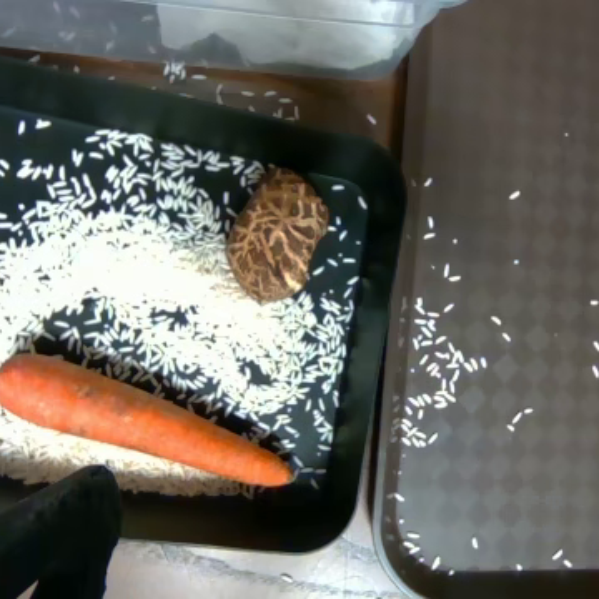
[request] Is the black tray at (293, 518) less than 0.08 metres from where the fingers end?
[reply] No.
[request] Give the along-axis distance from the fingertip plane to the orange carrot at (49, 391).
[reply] Roughly 0.116 metres.
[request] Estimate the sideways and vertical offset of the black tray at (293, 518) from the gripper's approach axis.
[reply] The alignment correction needed for the black tray at (293, 518) in the gripper's frame is 0.040 metres to the left and 0.140 metres down.
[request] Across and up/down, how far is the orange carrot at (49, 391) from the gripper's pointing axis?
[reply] Shift 0.138 metres to the left and 0.063 metres down.
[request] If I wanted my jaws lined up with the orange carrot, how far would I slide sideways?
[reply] 0.138 metres to the left or so.
